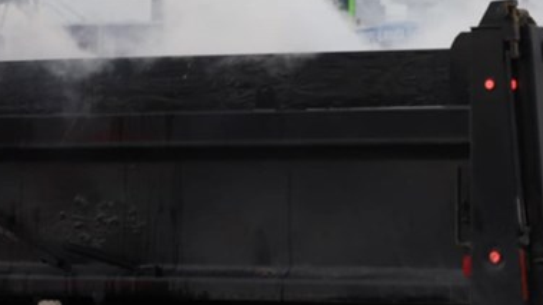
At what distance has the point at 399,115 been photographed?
17836mm

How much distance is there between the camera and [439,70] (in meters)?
17.9

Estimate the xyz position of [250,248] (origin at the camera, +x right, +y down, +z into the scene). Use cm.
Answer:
(-10, 46, 1877)

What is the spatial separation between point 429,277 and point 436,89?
2.89 ft

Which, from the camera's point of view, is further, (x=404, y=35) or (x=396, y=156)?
(x=404, y=35)

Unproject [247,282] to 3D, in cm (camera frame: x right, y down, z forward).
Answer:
(-12, 62, 1860)

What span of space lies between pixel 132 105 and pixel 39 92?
0.74 m

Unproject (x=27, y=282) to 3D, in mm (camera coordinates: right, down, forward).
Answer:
(-1249, 668, 19936)

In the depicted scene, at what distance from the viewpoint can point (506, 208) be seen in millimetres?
17049

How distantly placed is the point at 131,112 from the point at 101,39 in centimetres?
300

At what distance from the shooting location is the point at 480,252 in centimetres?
1716

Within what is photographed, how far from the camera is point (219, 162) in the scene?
18961 mm

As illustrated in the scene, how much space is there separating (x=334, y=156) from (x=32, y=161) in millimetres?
2395

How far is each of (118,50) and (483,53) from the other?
5116mm

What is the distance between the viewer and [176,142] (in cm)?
1915

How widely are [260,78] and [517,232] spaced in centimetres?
223

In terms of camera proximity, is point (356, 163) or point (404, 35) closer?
point (356, 163)

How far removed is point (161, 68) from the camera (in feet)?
63.7

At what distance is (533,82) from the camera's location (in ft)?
56.6

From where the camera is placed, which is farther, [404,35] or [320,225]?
[404,35]

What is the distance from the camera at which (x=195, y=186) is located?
62.5ft
